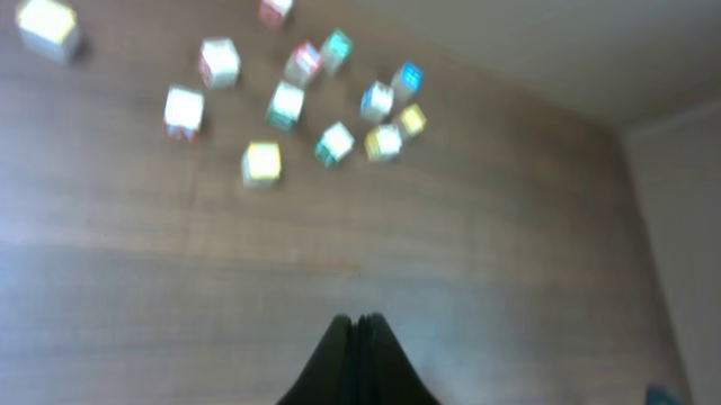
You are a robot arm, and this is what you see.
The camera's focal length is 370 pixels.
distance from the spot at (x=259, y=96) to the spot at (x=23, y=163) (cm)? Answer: ~22.3 cm
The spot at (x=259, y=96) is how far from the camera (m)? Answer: ~0.423 m
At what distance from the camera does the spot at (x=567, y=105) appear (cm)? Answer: ~77.4 cm
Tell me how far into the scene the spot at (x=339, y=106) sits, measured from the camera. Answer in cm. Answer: ~47.9 cm
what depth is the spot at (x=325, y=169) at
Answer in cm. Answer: ~43.9 cm
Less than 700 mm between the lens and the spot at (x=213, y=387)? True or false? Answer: true
